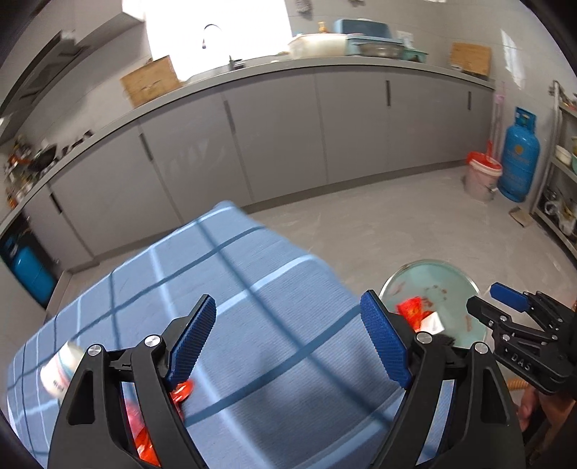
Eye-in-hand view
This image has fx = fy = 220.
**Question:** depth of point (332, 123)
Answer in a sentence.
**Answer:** I'd estimate 99.9 centimetres.

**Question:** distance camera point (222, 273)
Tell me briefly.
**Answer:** Estimated at 30.0 centimetres.

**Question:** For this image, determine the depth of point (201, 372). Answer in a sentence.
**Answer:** It's about 19.6 centimetres away.

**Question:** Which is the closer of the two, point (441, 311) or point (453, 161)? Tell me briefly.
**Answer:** Point (441, 311), I think.

